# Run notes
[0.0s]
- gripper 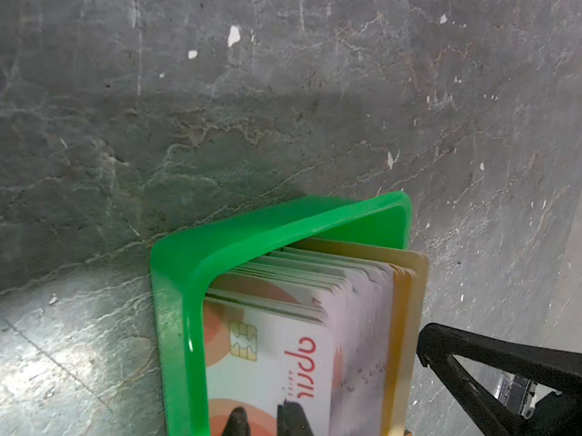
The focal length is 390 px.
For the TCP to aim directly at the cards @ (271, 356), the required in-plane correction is 0.002 m right and 0.004 m up.
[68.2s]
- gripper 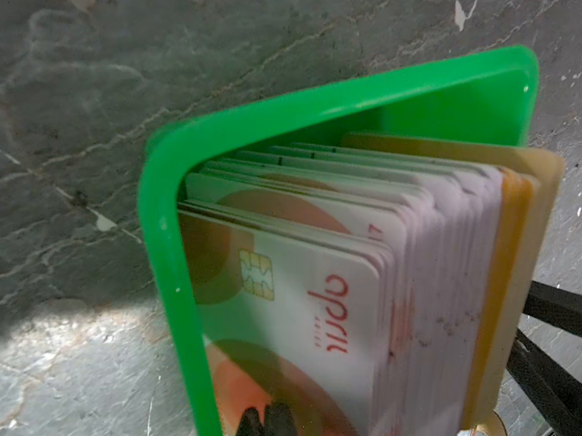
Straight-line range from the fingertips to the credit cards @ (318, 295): 0.040 m.
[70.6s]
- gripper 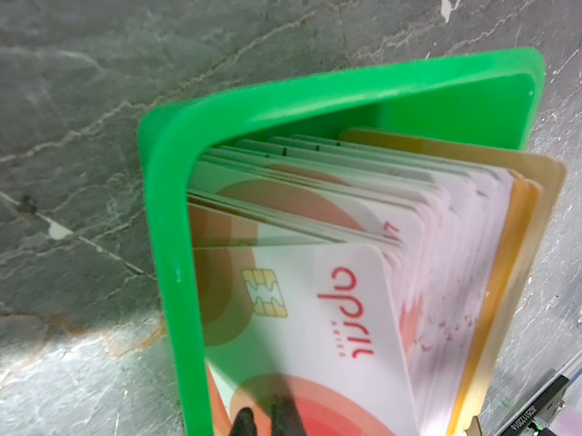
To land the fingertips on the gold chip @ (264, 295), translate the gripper 0.000 m right, 0.036 m up and 0.004 m forward.
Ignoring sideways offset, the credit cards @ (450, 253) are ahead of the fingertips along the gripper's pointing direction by 0.007 m.
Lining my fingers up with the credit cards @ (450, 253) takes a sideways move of 0.040 m right.
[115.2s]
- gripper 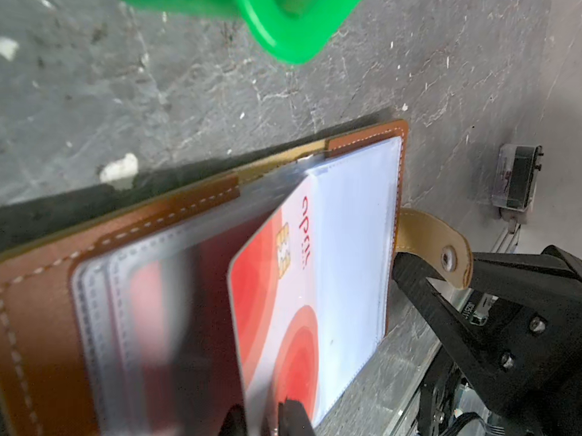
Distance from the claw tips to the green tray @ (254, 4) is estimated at 0.088 m.
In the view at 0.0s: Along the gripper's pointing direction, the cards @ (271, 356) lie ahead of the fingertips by 0.019 m.
